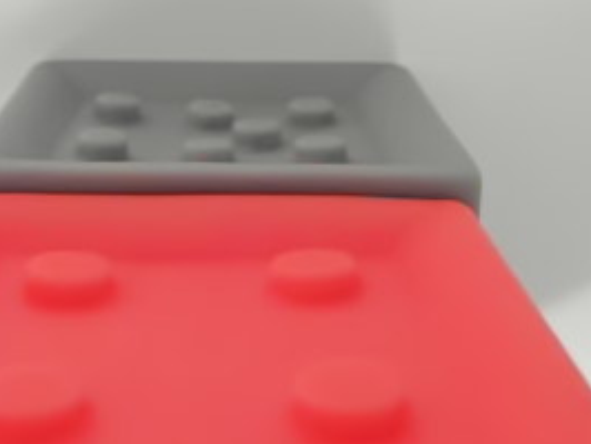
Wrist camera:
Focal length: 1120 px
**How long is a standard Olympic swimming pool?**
50 metres

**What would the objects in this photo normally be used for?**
Probably stacking or building, like toy blocks

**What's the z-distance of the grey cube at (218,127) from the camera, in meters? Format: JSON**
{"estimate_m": 0.140}

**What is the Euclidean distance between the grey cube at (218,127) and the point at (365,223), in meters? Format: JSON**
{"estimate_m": 0.043}

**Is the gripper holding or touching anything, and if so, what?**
Can't tell; no gripper fingers are visible

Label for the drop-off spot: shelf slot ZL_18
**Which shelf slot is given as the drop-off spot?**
ZL_18

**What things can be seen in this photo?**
A red studded block, a grey studded block, and a pale background

